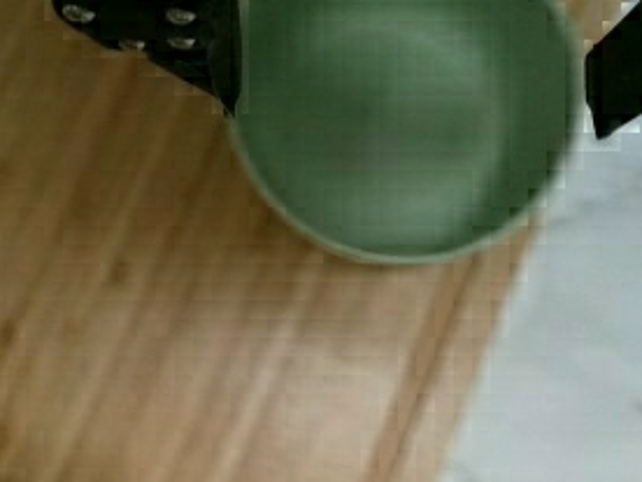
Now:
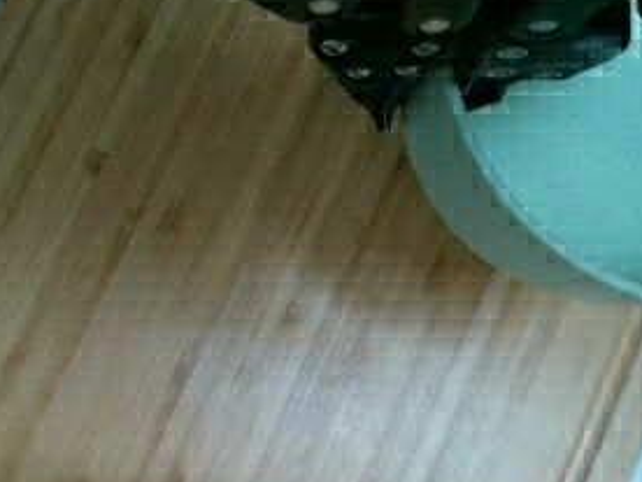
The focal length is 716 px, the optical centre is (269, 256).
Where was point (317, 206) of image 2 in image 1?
[146, 167]
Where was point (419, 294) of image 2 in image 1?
[244, 257]
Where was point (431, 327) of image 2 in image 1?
[256, 289]
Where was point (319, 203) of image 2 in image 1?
[148, 164]
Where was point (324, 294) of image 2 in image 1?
[150, 257]
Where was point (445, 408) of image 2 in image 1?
[267, 369]
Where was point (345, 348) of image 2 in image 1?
[170, 309]
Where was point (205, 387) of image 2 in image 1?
[31, 347]
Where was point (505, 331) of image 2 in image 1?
[330, 294]
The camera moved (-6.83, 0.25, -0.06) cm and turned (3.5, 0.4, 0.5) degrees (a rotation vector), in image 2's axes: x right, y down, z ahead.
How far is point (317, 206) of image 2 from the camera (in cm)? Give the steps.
Match in image 1: (146, 167)
Lens distortion: small
Without the rotation = (146, 167) rotated by (-3.5, -0.4, -0.5) degrees = (141, 212)
Disparity in x = 141 - 317 = -176 px
Pixels from centre = 141 - 269 = -128 px
Depth = (focal length * move right - pixels from centre * move ahead) / disparity = (716 * (-6.83) - (-128) * (-0.06)) / (-176) = (-4890.28 - 7.68) / (-176) = -4897.96 / (-176) = 27.8 cm
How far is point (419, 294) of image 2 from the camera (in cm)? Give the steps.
Match in image 1: (244, 257)
Lens distortion: small
Without the rotation = (244, 257) rotated by (-3.5, -0.4, -0.5) degrees = (239, 301)
Disparity in x = 239 - 419 = -180 px
Pixels from centre = 239 - 269 = -30 px
Depth = (focal length * move right - pixels from centre * move ahead) / disparity = (716 * (-6.83) - (-30) * (-0.06)) / (-180) = (-4890.28 - 1.8) / (-180) = -4892.08 / (-180) = 27.2 cm
